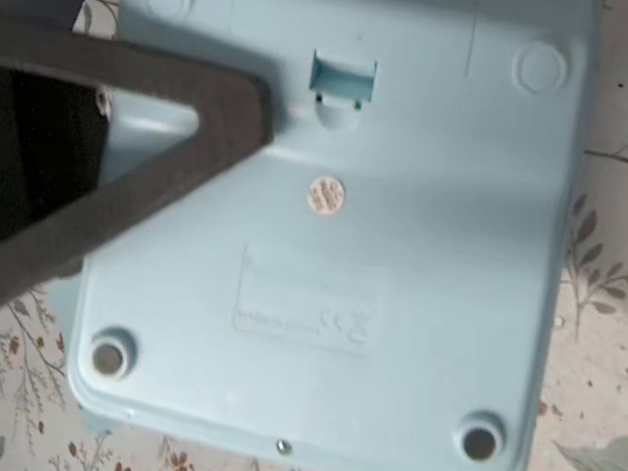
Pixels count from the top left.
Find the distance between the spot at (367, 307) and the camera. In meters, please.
0.152 m.
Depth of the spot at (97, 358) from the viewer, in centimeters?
The spot at (97, 358) sits about 16.9 cm away.
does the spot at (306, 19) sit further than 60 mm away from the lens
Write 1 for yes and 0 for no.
1
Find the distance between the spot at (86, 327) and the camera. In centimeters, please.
Depth: 16.8 cm.
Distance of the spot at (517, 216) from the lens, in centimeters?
Its depth is about 14.3 cm.
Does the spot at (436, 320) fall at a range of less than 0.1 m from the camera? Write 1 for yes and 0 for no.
0
